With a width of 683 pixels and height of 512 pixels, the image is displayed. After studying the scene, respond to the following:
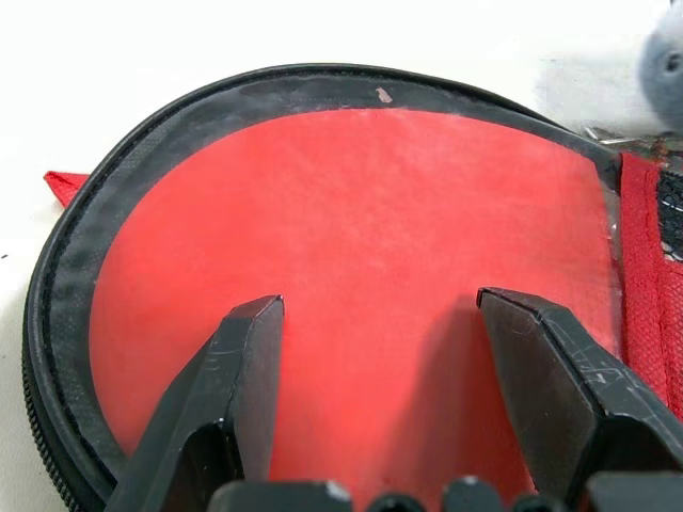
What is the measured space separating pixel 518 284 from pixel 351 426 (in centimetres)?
6.2

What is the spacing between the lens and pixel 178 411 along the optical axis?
0.203ft

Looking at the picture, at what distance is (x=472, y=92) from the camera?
0.162m

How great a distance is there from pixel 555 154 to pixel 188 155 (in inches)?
4.94

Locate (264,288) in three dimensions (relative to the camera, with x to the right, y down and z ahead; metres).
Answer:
(-0.021, 0.008, 0.114)

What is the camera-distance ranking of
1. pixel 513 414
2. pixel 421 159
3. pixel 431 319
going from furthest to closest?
pixel 421 159 > pixel 431 319 > pixel 513 414

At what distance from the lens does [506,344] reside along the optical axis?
90mm

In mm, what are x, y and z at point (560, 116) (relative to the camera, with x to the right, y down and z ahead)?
(97, -63, 184)

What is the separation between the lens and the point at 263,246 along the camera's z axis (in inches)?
4.77

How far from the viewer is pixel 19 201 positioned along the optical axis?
0.408ft

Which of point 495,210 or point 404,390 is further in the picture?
point 495,210

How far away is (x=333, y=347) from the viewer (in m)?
0.105

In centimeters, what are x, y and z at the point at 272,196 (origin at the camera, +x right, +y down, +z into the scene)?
(-2.1, -1.9, 13.2)

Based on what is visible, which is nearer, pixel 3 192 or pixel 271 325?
pixel 271 325

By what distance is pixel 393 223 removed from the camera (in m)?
0.129

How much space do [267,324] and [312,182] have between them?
2.37 inches

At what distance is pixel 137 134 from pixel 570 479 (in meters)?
0.146

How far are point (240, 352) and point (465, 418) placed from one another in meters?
0.056

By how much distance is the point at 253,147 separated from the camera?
0.142 metres

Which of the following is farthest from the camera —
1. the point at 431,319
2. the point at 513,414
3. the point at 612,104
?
the point at 612,104

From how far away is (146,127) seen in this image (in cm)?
13.9

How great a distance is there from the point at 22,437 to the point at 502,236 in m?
0.130
